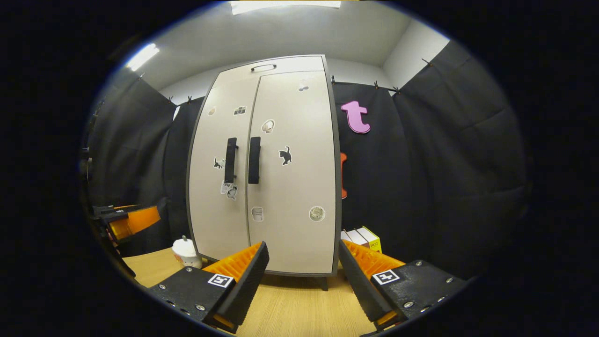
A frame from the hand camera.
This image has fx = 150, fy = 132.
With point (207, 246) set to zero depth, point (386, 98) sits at 18.0 in.
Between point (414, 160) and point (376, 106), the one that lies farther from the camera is point (376, 106).
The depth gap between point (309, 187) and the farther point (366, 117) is 18.3 in.
